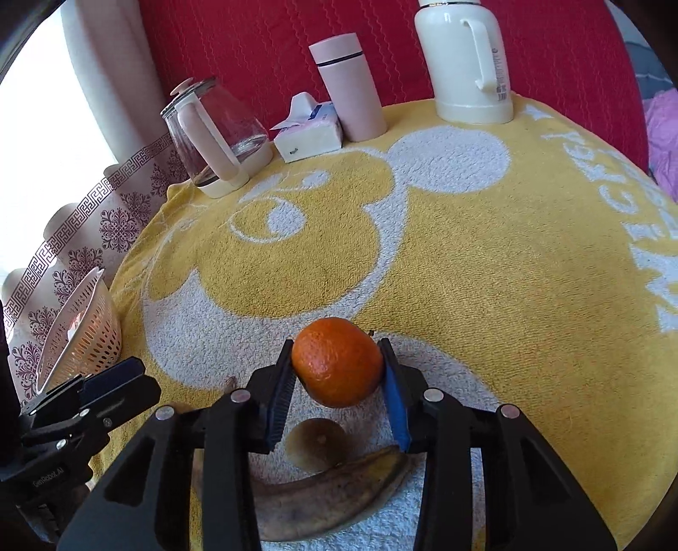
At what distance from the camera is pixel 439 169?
0.22m

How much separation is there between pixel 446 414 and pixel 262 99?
33.57 inches

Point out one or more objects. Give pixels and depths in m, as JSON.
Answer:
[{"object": "yellow towel", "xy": [487, 254], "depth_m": 0.144}, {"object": "browned banana", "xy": [322, 500], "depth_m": 0.072}, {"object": "small brown round fruit", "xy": [316, 441], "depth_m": 0.091}]

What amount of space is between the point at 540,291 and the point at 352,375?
4.55 inches

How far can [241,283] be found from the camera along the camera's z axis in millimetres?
210

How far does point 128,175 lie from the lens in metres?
0.55

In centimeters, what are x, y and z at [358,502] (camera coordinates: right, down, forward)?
(0.8, 8.4, 7.1)

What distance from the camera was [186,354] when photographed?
0.589 feet

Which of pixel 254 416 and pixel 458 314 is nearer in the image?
pixel 254 416

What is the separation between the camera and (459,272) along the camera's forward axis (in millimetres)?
145

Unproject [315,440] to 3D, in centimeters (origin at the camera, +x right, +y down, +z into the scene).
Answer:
(-0.9, 6.6, 9.1)

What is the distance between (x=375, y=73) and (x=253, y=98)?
14.68 inches

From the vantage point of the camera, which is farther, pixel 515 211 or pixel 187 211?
pixel 187 211

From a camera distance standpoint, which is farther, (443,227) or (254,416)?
(443,227)

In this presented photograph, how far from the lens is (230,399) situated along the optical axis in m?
0.07

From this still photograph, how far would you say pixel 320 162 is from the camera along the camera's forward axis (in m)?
0.32

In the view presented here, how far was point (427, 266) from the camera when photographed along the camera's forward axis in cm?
15.6

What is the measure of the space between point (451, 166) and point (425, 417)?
22.3 cm
